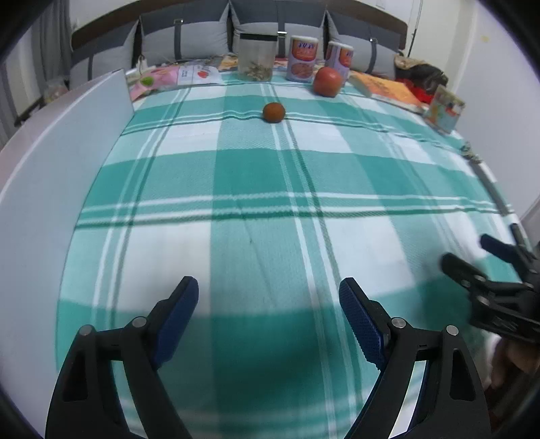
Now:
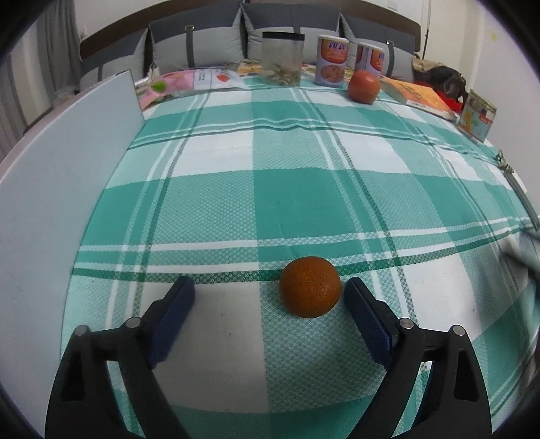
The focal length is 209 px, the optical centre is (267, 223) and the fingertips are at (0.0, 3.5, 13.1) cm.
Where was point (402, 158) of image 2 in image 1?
[347, 141]
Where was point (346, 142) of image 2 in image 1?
[296, 129]
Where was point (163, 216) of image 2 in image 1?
[148, 183]
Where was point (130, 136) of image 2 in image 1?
[122, 124]
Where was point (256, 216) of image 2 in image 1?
[214, 181]
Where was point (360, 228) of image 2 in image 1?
[291, 189]
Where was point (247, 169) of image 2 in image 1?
[212, 149]
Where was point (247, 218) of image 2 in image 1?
[208, 182]
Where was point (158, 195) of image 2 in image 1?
[145, 169]
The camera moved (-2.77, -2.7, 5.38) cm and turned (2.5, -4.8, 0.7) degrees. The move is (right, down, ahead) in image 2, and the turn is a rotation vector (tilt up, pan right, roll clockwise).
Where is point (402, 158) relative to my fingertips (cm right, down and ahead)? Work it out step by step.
Same point in image 1: (347, 141)
Lens distortion: too large to triangulate
Depth ≈ 19.7 cm
Right of the camera ≈ 15.7 cm
Down from the camera ≈ -7.5 cm
From the fingertips = (right, down, depth) - fingertips = (15.7, -7.5, 19.7) - (0.0, 3.5, 13.1) = (15.7, -11.0, 6.6) cm
Would closing now pinch that exact spot? no
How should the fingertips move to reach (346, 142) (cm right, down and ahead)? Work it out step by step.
Same point in image 1: (296, 129)
Lens distortion: too large to triangulate
Depth ≈ 20.9 cm
Right of the camera ≈ 8.8 cm
Down from the camera ≈ -9.1 cm
From the fingertips = (right, down, depth) - fingertips = (8.8, -9.1, 20.9) - (0.0, 3.5, 13.1) = (8.8, -12.6, 7.8) cm
Would closing now pinch that exact spot? no
